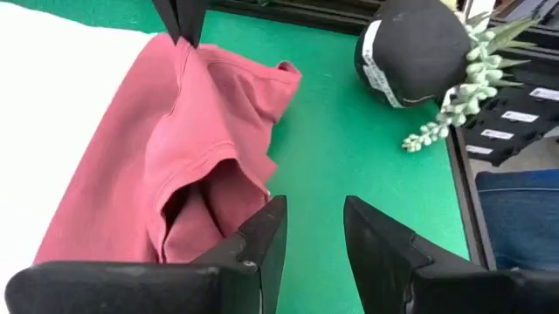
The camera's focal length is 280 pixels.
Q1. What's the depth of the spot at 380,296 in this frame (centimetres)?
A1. Roughly 7.2 cm.

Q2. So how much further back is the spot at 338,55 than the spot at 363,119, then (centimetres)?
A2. Roughly 4.9 cm.

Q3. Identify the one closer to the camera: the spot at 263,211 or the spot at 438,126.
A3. The spot at 263,211.

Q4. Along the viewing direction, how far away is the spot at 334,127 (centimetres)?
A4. Roughly 27.0 cm.

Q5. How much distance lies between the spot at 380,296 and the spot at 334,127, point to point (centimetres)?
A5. Roughly 20.9 cm.

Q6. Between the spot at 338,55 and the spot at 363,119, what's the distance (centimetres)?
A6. Roughly 9.6 cm.

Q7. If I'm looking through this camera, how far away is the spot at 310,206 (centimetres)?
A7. Roughly 22.4 cm.

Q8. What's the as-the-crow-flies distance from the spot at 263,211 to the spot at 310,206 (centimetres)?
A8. Roughly 14.1 cm.

